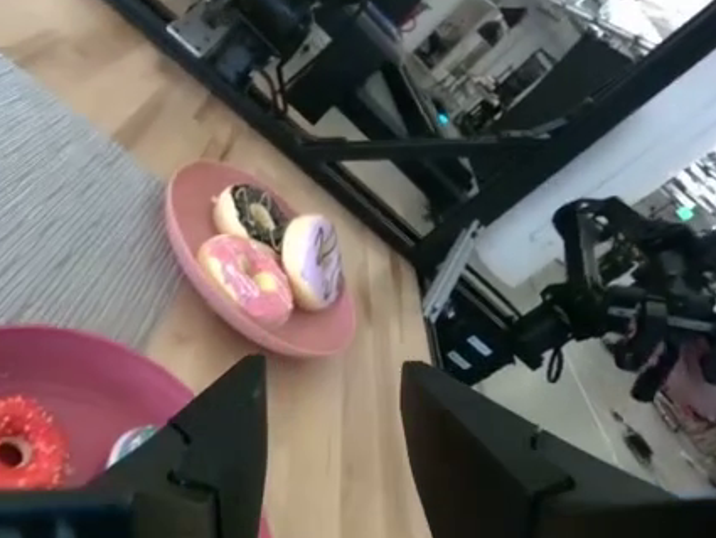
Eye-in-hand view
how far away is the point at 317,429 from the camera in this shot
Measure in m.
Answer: 0.424 meters
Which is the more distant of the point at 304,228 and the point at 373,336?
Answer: The point at 373,336
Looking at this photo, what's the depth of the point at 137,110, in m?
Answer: 0.529 meters
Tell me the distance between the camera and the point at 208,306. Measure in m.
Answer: 0.418 meters
